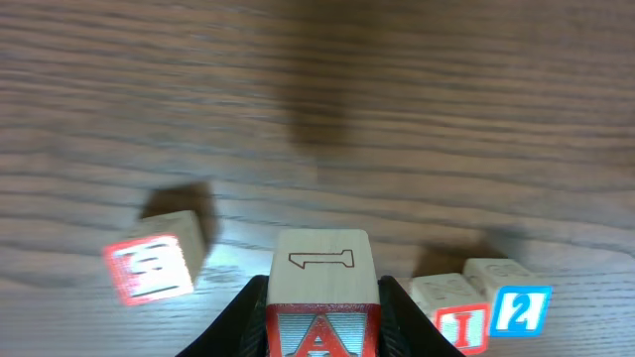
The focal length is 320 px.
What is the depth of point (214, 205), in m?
0.164
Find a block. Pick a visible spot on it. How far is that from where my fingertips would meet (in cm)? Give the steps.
Where the fingertips would meet: at (316, 293), depth ≈ 9.5 cm
Block: at (322, 292), depth ≈ 8.1 cm
Ahead = object depth − fingertip depth = 8.1 − 9.5 = -1.4 cm
Right of the fingertips ≈ 0.2 cm
Down from the fingertips ≈ -0.5 cm
Straight-line distance = √(ahead² + right² + down²) = √((-1.4)² + 0.2² + (-0.5)²) = 1.5 cm
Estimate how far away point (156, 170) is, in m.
0.157
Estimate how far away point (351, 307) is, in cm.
7.8
